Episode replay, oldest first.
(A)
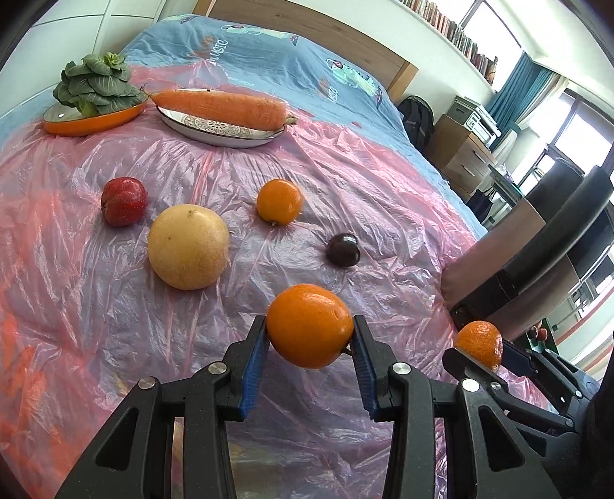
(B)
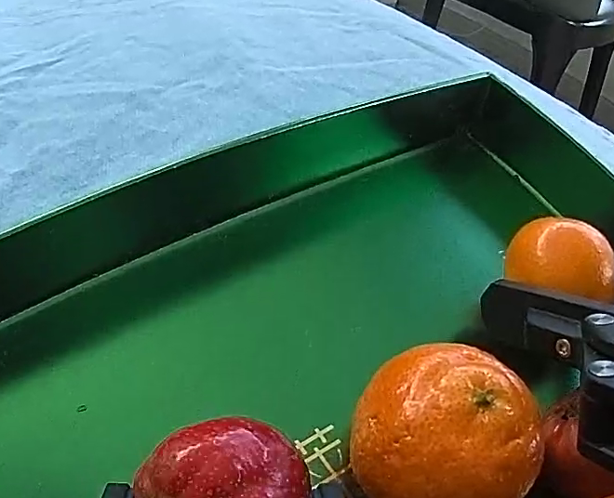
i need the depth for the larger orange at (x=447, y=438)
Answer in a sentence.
That's 10.7 cm.
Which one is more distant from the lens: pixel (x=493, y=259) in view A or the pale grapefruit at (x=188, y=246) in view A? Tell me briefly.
Probably pixel (x=493, y=259) in view A.
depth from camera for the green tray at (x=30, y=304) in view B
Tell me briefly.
15.1 cm or so.
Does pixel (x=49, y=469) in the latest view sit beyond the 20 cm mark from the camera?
No.
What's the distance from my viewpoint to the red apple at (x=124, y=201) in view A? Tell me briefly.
Approximately 12.0 cm.
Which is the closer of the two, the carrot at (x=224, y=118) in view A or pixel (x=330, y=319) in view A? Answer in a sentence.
Pixel (x=330, y=319) in view A is closer.
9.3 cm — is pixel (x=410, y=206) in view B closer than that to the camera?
No.
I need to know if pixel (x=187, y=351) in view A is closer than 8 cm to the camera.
No.
